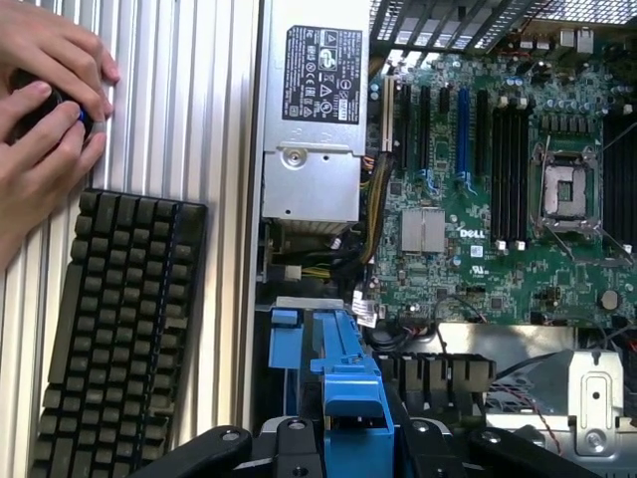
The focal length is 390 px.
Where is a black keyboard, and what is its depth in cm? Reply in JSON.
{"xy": [115, 329], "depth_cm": 38.0}
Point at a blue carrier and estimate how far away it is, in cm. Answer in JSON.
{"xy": [349, 388], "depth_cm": 10.8}
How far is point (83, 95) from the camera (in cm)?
37.8
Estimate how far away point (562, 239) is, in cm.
41.6
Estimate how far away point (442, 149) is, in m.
0.415
